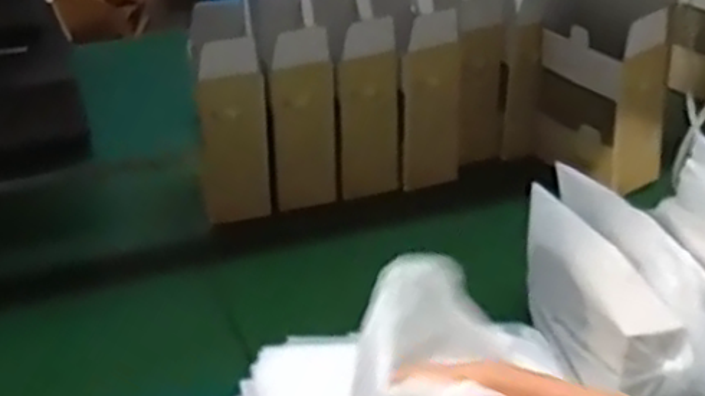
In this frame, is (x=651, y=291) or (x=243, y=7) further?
(x=243, y=7)

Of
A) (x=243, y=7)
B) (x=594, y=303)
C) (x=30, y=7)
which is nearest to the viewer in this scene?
(x=594, y=303)

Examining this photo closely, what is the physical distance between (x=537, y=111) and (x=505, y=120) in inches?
1.39

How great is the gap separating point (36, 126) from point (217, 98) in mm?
239

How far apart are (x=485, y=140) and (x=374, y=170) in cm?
14.6

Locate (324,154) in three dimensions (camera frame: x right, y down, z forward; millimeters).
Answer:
(-29, -45, 952)

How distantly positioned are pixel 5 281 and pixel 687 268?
2.034 feet

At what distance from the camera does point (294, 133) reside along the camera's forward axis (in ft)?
3.05

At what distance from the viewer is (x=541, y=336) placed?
0.74 m

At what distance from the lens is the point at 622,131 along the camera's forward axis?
93.7 cm

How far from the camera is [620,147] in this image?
37.31 inches

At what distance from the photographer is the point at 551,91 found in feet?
3.27

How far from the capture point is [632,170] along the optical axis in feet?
3.18

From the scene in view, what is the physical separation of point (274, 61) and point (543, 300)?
0.34 m

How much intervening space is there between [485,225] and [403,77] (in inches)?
7.16

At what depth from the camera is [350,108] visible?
0.93 metres

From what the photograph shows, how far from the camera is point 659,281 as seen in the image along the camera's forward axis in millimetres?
671

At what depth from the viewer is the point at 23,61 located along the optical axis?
943 mm

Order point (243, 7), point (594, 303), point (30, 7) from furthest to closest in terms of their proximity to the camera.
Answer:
point (30, 7)
point (243, 7)
point (594, 303)

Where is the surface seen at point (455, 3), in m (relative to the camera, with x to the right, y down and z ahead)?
(0.109, -0.206, 0.973)

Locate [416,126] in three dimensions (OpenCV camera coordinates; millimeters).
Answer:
(67, -76, 972)

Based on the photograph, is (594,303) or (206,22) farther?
(206,22)

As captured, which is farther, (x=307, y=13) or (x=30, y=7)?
(x=30, y=7)
